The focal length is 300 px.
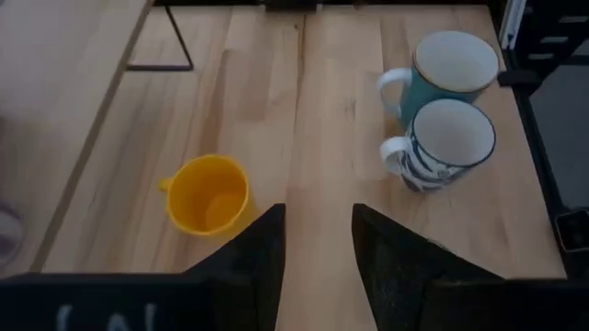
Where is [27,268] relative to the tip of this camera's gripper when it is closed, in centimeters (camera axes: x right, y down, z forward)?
(-22.5, 6.1, 12.6)

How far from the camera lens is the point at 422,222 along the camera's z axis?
0.382 metres

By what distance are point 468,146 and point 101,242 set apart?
0.461 metres

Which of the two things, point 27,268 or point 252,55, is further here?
point 252,55

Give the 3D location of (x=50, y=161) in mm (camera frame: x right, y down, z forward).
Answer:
(-230, -6, 276)

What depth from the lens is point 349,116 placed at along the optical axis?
45.6 cm

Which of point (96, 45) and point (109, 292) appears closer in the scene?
point (109, 292)

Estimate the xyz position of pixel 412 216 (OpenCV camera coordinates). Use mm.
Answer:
(151, 63, 386)

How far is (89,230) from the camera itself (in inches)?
15.66

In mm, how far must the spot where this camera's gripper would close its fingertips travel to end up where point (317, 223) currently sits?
285

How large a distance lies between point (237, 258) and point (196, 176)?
295 millimetres

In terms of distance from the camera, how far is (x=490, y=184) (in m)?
0.399

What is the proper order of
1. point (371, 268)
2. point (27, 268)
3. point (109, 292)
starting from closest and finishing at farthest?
1. point (109, 292)
2. point (371, 268)
3. point (27, 268)

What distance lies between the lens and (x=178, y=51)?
0.533 metres

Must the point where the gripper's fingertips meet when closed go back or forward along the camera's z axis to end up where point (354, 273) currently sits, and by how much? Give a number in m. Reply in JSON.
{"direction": "forward", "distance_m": 0.252}

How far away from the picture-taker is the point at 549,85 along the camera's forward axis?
46.7cm

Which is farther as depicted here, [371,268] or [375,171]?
[375,171]

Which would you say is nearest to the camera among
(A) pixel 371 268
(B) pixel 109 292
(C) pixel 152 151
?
(B) pixel 109 292

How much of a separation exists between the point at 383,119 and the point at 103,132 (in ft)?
1.429

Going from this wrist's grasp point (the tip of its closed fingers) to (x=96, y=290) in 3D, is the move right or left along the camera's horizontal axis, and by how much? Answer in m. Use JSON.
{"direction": "left", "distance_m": 0.034}

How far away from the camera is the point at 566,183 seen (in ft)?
1.290

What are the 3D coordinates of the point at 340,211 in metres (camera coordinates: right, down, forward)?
(0.058, 0.058, 0.394)

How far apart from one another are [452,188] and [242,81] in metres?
0.360

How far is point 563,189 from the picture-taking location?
0.389m

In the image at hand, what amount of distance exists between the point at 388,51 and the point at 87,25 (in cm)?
44.0

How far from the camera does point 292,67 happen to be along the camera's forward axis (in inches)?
19.84

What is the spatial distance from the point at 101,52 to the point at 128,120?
0.153m
